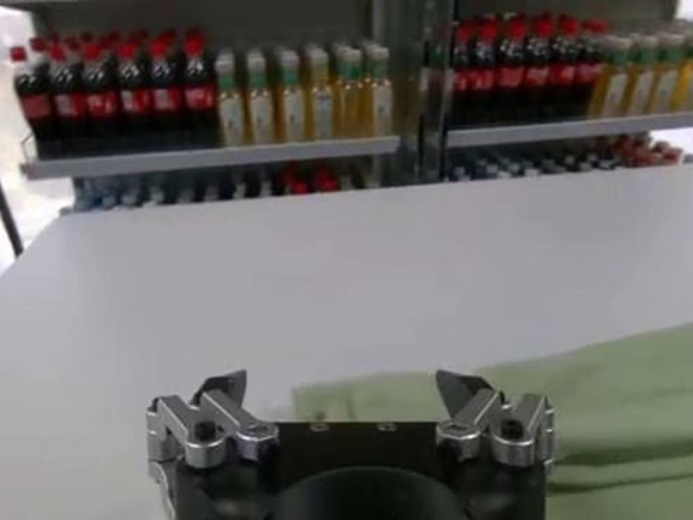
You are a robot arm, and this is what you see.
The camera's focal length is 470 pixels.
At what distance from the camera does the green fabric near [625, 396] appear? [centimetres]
Looks like 31.0 centimetres.
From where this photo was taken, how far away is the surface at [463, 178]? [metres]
About 1.343 metres.
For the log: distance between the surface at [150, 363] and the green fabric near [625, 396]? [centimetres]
Around 33.1 centimetres, point to point.
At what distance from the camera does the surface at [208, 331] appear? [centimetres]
Around 37.8 centimetres.
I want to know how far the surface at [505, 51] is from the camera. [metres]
About 1.162 metres.
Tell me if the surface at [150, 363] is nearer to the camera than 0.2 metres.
nope
